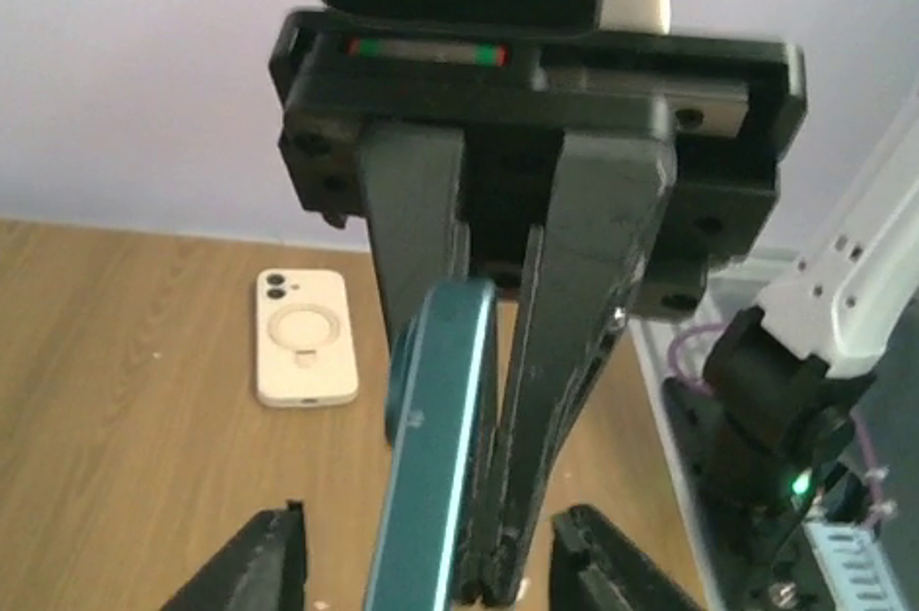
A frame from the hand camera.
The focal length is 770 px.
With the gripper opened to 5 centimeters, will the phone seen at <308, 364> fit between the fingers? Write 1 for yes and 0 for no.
0
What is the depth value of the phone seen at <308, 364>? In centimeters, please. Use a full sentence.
The depth of the phone seen at <308, 364> is 58.7 centimeters.
